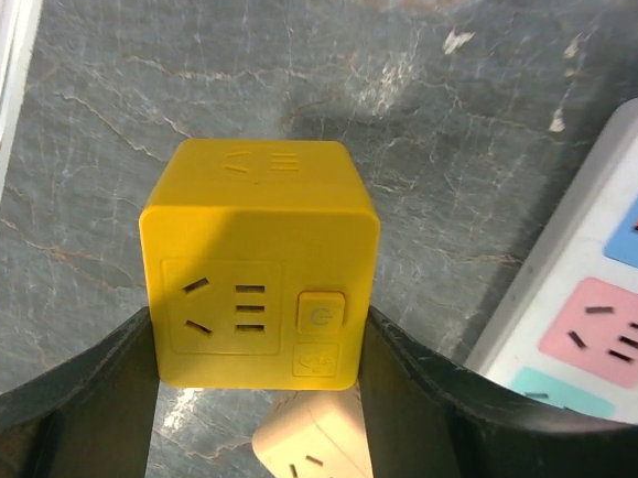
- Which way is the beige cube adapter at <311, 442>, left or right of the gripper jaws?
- right
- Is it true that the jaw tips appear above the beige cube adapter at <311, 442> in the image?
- Yes.
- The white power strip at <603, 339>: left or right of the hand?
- right
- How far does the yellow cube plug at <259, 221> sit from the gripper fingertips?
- My estimate: 4.5 centimetres.
